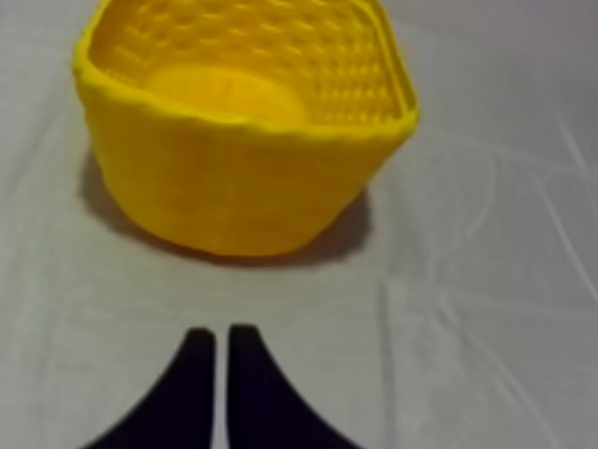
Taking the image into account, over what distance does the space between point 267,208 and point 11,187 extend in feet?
0.531

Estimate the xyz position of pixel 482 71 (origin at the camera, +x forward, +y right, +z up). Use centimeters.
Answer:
(59.6, 20.0, 16.4)

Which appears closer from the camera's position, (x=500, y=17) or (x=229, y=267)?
(x=229, y=267)

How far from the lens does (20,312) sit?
273 mm

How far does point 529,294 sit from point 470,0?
37.6 cm

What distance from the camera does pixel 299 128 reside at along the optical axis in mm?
256

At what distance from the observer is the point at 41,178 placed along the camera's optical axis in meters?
0.337

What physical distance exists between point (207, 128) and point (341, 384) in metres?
0.148

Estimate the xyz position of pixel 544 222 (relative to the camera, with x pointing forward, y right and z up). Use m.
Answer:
(0.443, 0.198, 0.003)

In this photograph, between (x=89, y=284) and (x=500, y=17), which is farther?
(x=500, y=17)

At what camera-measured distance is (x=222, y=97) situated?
16.97 inches

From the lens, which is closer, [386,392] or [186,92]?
[386,392]

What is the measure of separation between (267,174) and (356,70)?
0.158 meters

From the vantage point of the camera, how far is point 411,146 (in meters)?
0.459

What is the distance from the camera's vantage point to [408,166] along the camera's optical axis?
441 millimetres

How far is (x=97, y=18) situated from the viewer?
282mm

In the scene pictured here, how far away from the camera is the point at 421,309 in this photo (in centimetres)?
34.8

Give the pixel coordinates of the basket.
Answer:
[244, 106]
